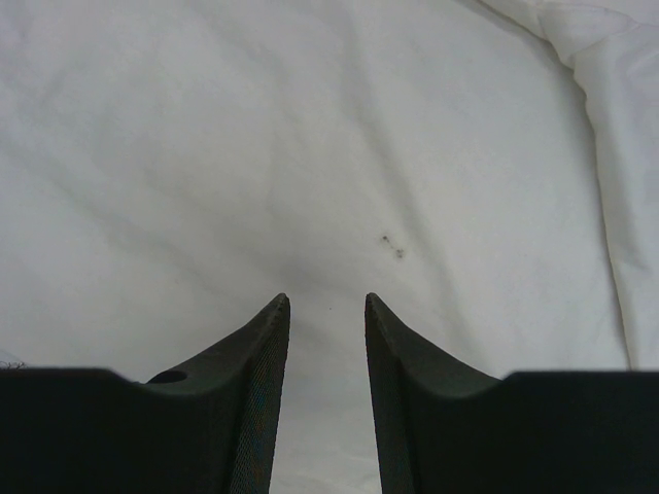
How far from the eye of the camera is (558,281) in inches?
8.91

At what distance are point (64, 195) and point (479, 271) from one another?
0.226 meters

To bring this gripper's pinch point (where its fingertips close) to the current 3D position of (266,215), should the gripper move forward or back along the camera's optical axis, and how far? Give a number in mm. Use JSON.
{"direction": "forward", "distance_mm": 66}

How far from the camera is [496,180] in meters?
0.219

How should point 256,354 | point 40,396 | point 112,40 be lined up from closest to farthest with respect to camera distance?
point 40,396 → point 256,354 → point 112,40

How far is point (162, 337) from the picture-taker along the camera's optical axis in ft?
0.721

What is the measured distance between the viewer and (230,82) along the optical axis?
8.18 inches

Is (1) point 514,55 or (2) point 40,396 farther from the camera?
(1) point 514,55

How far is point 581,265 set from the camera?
226 millimetres

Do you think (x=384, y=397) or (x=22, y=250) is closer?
(x=384, y=397)

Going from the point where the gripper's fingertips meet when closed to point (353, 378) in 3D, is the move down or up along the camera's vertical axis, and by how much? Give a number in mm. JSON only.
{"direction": "down", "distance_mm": 52}

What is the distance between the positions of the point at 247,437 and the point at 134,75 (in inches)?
7.90

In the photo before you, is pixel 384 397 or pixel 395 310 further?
pixel 395 310

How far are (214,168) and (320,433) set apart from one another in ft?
0.519

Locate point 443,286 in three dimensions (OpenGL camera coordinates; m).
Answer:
(0.063, -0.019, -0.224)

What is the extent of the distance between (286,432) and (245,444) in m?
0.171

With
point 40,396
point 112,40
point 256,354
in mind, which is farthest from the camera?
point 112,40

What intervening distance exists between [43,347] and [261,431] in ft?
0.636

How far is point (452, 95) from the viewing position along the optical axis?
0.699 ft

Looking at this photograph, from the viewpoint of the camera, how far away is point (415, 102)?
0.213 metres

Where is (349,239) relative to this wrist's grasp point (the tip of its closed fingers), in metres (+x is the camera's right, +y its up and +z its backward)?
(0.012, 0.026, -0.070)

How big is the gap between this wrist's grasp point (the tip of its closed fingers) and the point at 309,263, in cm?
7.2

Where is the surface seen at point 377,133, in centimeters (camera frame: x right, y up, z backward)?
(2.5, 6.3, -21.4)

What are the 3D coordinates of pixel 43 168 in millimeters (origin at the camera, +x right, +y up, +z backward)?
(-149, 43, -209)

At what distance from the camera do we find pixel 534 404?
32mm

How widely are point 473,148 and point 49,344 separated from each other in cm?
25.3

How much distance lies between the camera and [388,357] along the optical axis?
0.088m
